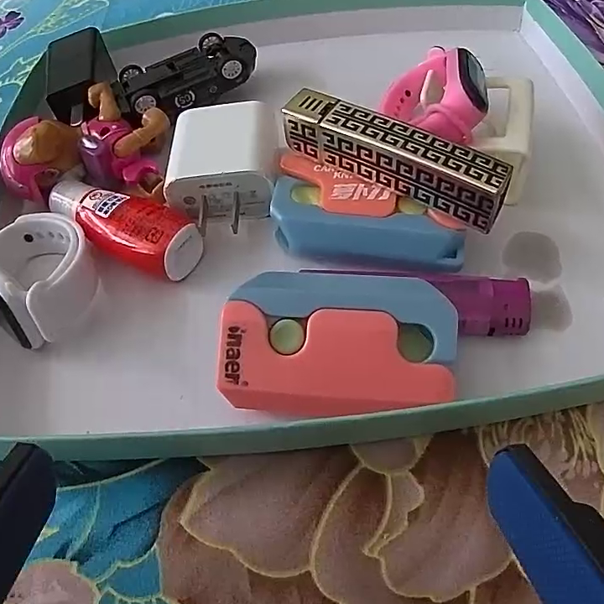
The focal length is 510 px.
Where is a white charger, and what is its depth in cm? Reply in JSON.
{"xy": [216, 170], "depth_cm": 18.2}
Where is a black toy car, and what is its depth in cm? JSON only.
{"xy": [187, 70], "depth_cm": 22.8}
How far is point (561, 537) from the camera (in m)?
0.072
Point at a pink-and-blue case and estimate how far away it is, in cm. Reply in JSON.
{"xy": [338, 346], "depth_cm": 14.5}
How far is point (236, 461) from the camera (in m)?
0.156
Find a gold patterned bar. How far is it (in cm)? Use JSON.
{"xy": [405, 158], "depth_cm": 15.4}
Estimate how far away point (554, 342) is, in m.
0.158
